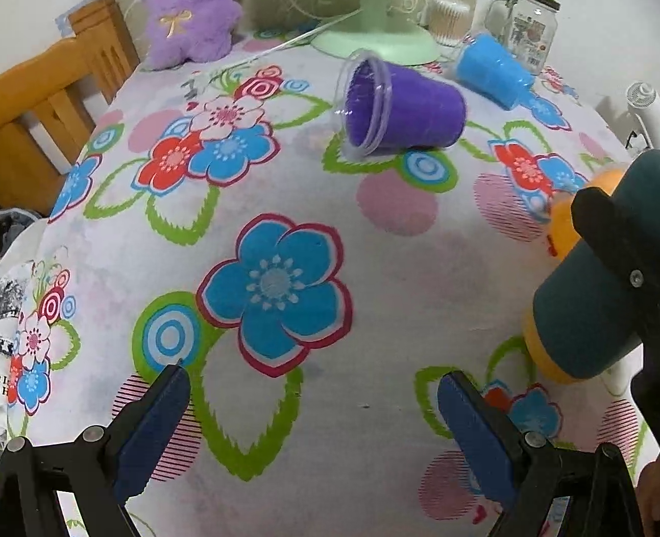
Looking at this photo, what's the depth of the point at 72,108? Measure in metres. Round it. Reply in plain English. From the lens, the point at 72,108 is about 0.36 metres away.
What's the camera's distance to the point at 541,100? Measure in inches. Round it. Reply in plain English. The point at 541,100 lies at roughly 12 inches from the camera.
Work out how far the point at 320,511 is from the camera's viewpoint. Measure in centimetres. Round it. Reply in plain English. From where the picture was taken, the point at 320,511 is about 11 centimetres away.
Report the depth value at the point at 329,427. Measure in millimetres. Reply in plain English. In this image, the depth of the point at 329,427 is roughly 135 millimetres.
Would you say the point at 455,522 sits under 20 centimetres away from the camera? yes
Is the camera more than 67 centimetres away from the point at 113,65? no
